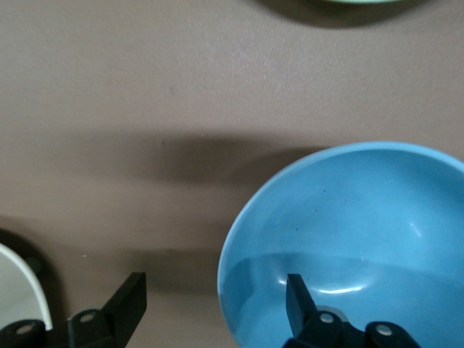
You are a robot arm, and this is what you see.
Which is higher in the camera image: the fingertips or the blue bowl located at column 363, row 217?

the blue bowl located at column 363, row 217

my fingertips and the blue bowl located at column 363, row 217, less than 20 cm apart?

yes

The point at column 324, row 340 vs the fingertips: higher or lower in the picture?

lower

